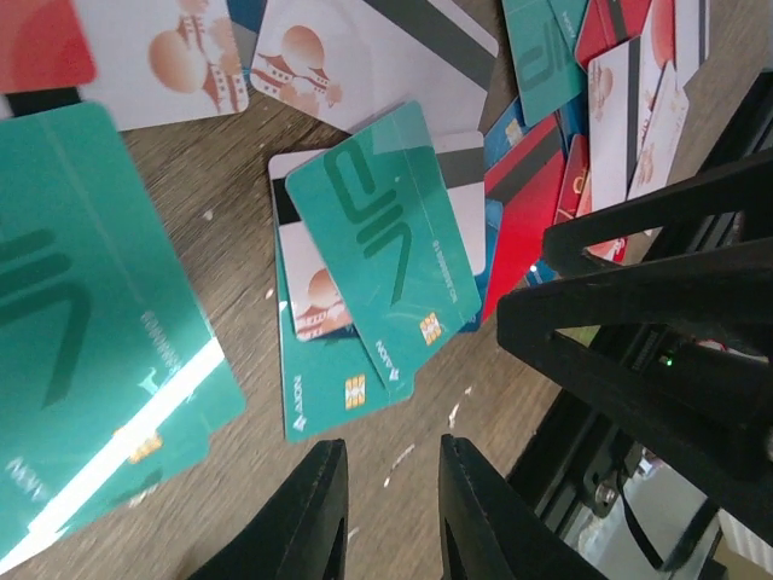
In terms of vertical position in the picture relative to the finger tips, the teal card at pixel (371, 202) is further up.
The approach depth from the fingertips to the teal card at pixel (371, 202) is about 7.3 centimeters.
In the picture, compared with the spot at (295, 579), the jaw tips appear higher.
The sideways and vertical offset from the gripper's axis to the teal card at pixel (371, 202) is 0.7 centimeters to the left and 3.6 centimeters up.
